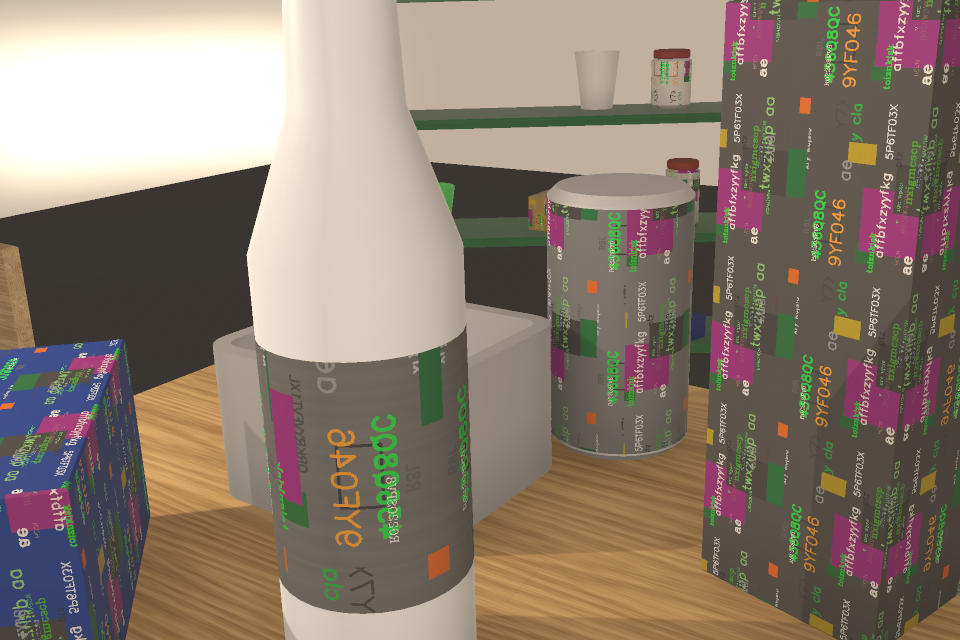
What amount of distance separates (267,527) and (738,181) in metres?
0.231

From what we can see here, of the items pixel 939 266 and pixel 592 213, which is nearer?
pixel 939 266

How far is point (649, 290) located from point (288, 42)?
0.731 feet

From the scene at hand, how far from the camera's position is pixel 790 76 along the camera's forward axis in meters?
0.300

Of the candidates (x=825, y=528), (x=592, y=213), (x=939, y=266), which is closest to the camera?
(x=939, y=266)

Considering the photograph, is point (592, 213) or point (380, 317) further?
point (592, 213)

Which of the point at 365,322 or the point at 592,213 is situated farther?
the point at 592,213

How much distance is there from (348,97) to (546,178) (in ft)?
16.533

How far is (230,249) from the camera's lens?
3.930 meters

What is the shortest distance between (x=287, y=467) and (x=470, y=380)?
0.408 feet

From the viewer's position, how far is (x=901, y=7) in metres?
0.270

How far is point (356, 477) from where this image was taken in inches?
10.68

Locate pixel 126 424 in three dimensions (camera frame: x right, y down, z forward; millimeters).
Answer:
(-134, 40, 384)

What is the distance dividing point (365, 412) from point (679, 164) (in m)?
1.741

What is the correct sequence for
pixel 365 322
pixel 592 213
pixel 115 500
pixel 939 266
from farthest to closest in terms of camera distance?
1. pixel 592 213
2. pixel 115 500
3. pixel 939 266
4. pixel 365 322

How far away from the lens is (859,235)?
294 mm

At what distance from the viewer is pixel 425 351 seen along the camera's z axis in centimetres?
26.8

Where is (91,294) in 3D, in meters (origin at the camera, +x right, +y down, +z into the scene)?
(-1.293, -0.085, 3.373)

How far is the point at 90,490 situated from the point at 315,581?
0.078 metres

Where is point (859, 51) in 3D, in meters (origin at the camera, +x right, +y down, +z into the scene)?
(0.105, -0.075, 0.282)

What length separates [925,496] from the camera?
0.320 meters

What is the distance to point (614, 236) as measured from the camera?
42.7 cm

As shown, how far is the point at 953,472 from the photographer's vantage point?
329mm
